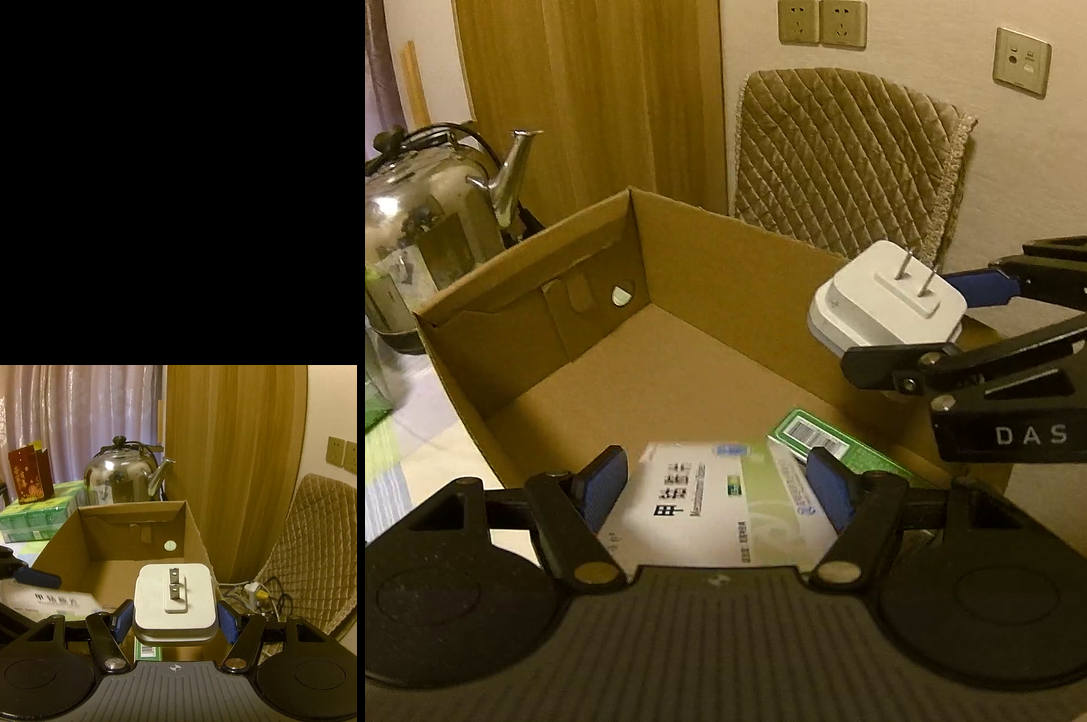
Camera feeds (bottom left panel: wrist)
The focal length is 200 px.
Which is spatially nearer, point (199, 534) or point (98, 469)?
point (199, 534)

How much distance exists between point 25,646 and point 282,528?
0.910 m

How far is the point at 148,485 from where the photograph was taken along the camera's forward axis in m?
0.524

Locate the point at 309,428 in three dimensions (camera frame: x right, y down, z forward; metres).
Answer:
(0.478, -0.428, 0.557)

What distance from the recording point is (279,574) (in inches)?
27.45

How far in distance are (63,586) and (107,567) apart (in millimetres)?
133

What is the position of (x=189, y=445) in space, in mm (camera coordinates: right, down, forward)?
(35, -315, 608)

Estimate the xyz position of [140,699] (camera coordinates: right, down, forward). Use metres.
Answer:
(-0.010, 0.040, 0.041)

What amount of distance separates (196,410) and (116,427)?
3.106 feet

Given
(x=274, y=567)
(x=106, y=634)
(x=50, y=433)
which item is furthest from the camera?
(x=50, y=433)

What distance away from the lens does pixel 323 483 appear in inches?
19.29

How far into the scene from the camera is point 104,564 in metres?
0.421

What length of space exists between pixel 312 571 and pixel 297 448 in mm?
451

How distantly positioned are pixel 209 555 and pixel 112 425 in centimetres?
113.1

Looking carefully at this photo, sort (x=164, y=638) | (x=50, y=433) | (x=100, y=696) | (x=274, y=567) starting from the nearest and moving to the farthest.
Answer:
(x=100, y=696)
(x=164, y=638)
(x=274, y=567)
(x=50, y=433)

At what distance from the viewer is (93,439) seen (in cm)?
129.1

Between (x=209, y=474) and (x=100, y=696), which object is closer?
(x=100, y=696)

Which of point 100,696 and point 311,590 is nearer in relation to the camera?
point 100,696

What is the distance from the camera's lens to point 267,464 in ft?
2.153

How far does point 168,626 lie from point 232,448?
652 millimetres

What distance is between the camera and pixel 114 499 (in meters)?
0.532

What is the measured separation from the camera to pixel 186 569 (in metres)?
0.145

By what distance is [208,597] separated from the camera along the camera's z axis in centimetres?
12.9
